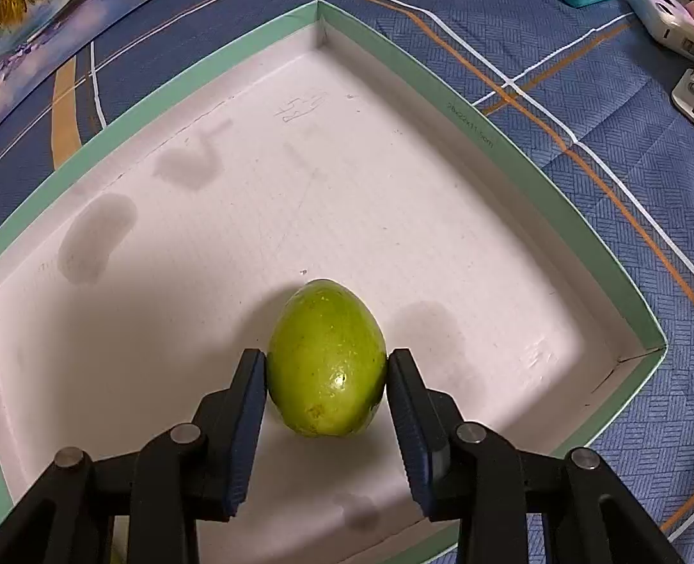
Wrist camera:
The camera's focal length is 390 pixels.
**Question:** I'd like to know which is nearer the camera: the point at (474, 533) or the point at (104, 424).
**Answer:** The point at (474, 533)

**Question:** what depth is the point at (522, 321) at
**Answer:** 14 cm

**Question:** Say the depth of the point at (283, 160).
**Answer:** 18 cm

